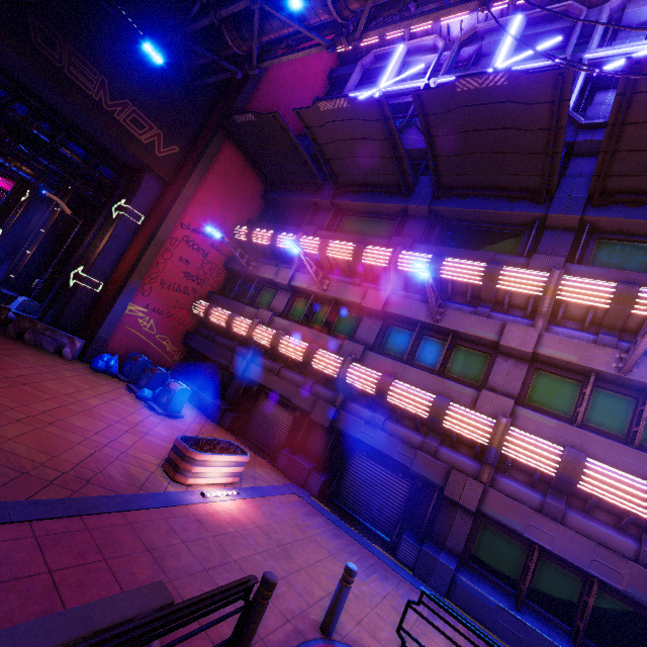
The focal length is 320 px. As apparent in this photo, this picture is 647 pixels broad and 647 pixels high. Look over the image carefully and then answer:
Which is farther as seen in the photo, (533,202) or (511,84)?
(533,202)

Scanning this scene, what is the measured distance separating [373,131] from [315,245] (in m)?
4.92

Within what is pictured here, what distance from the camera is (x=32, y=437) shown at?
6.81 metres

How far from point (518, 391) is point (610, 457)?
2451mm

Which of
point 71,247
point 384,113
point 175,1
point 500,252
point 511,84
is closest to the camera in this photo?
point 511,84

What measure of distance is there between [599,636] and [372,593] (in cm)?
542

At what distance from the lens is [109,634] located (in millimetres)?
2434

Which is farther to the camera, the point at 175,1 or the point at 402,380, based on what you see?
the point at 175,1

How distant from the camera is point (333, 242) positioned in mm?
14141

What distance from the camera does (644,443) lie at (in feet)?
26.9

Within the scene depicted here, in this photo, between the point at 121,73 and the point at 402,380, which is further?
the point at 121,73

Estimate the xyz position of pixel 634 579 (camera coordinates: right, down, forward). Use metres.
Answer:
(6.72, 5.54, 7.00)

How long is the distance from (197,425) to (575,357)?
12897 mm

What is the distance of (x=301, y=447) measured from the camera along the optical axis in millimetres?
12367

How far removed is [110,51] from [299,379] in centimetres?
1573

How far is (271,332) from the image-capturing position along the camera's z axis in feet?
45.7

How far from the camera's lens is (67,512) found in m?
5.21

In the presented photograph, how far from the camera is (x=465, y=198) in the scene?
40.7 ft

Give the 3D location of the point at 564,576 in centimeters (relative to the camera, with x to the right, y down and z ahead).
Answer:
(596, 626, 800)

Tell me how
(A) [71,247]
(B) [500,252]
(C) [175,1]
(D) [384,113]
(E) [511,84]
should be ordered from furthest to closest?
(A) [71,247] → (C) [175,1] → (B) [500,252] → (D) [384,113] → (E) [511,84]

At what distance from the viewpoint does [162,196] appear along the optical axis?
53.6 feet

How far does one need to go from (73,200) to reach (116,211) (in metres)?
7.19

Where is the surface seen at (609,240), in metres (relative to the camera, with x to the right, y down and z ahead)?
(9.04, -2.64, 10.24)
